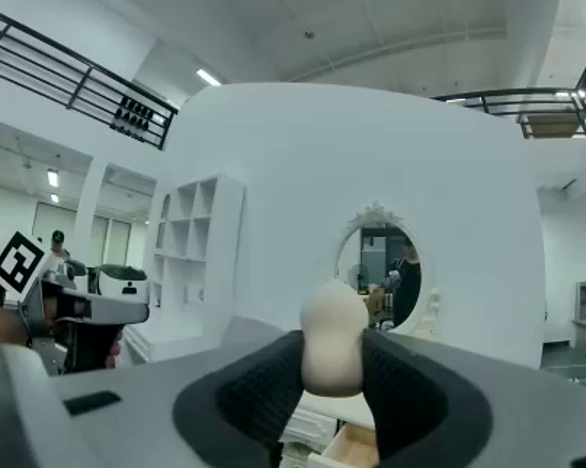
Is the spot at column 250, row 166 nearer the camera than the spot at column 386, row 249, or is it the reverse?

The spot at column 386, row 249.

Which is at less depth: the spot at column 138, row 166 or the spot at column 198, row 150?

The spot at column 198, row 150.

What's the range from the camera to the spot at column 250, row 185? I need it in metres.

Approximately 1.72 metres.

